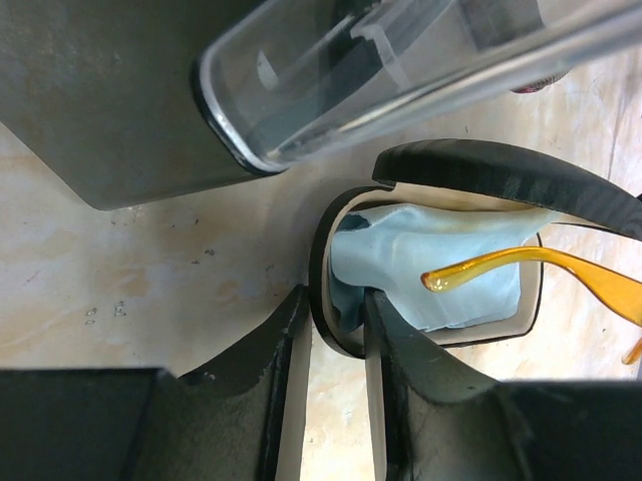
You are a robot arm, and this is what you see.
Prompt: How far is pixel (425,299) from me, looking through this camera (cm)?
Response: Roughly 15.4 cm.

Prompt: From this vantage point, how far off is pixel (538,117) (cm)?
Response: Roughly 23.7 cm.

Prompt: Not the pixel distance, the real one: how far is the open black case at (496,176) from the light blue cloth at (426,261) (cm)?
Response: Roughly 4.9 cm.

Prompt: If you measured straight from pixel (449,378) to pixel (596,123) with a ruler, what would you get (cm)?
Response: Roughly 29.4 cm.

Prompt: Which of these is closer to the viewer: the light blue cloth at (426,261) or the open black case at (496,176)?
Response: The open black case.

